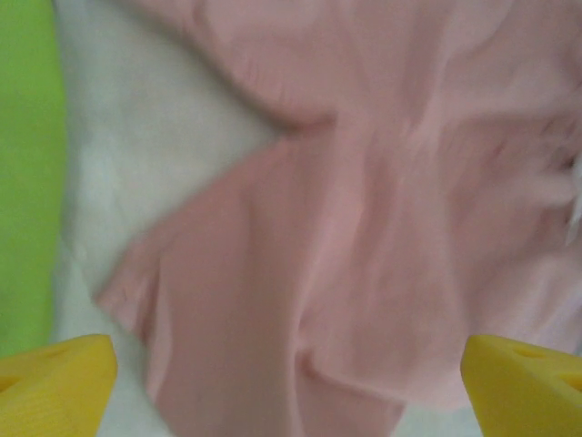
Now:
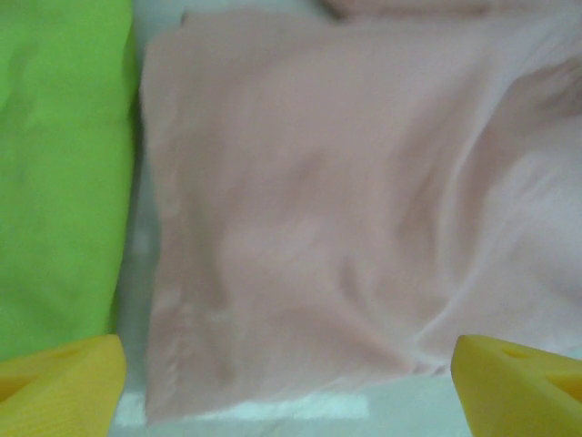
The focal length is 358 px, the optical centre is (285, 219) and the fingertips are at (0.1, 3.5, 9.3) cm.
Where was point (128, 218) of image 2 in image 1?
[61, 220]
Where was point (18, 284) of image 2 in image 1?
out of view
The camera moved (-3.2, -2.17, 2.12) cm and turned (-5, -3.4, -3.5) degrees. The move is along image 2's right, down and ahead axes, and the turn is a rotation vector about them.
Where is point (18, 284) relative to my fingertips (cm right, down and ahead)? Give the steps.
In image 1: out of view, so can't triangulate
Depth by eye ≈ 16.2 cm
Right of the camera ≈ -12.3 cm
Down from the camera ≈ 3.0 cm
From the fingertips = (right, down, depth) − fingertips = (-12.3, 3.0, 16.2) − (0.1, 3.5, 9.3) = (-12.4, -0.5, 6.9) cm
Is that point where the fingertips would close? no
